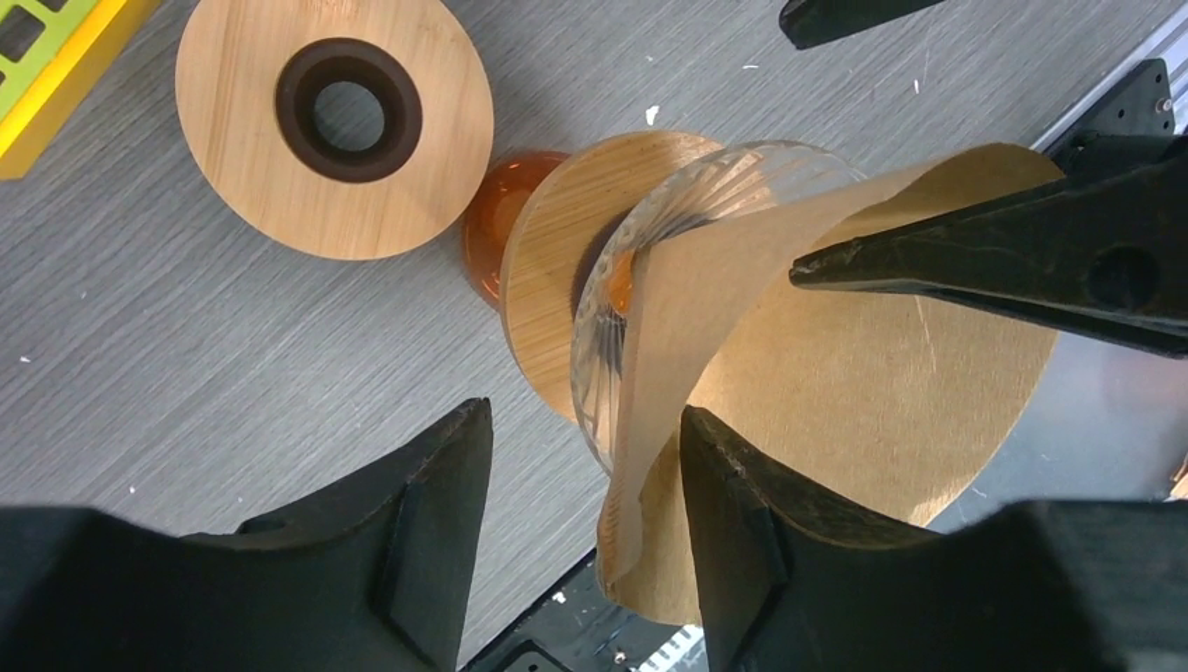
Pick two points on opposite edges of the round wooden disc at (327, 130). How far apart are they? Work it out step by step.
True size ≈ 11.8 cm
Edge pixels: (184, 130), (492, 130)
Apparent size = 492 − 184 = 308 px
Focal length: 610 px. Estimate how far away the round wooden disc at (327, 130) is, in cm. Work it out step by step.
Depth = focal length × true size ÷ apparent size = 610 × 11.8 ÷ 308 = 23.4 cm
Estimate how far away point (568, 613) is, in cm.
40.1
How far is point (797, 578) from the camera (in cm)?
6.4
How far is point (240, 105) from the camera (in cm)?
22.9
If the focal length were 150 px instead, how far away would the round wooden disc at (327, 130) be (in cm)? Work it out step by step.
Depth = focal length × true size ÷ apparent size = 150 × 11.8 ÷ 308 = 5.7 cm
